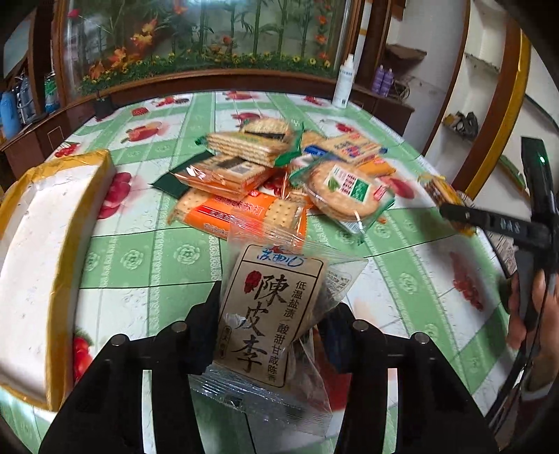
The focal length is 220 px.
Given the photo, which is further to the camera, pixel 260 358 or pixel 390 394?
pixel 390 394

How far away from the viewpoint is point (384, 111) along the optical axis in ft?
3.84

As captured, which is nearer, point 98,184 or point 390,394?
point 390,394

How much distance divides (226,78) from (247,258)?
4.057 ft

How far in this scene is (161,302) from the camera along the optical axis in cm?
13.9

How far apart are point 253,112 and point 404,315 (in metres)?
0.44

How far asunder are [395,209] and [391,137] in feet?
0.96

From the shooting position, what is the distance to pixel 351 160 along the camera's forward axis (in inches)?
9.36

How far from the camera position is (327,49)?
983 millimetres

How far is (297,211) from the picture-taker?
19.1 cm

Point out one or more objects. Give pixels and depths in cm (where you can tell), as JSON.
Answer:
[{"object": "table", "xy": [147, 251], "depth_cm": 16.6}, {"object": "plum candy bag", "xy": [269, 314], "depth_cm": 8.6}, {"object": "white box", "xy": [38, 251]}]

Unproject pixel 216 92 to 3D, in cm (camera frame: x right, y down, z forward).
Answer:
(-14.2, -37.2, 49.1)

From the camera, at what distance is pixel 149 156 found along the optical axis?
26.5 centimetres

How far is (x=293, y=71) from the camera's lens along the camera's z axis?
1.05m

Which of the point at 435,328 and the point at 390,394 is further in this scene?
the point at 435,328

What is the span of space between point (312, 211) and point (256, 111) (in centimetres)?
30.6

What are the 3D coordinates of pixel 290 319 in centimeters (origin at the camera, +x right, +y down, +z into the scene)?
(0.9, 3.7, 8.4)

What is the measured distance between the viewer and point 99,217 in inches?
7.11
